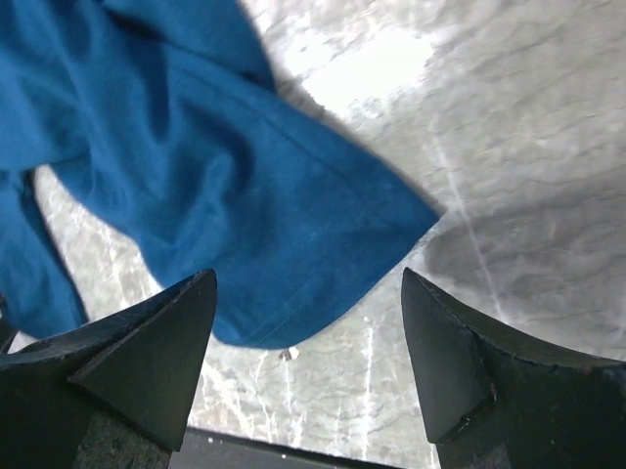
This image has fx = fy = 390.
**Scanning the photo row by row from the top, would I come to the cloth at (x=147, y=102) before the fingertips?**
yes

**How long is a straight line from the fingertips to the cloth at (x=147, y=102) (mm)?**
roughly 99 millimetres

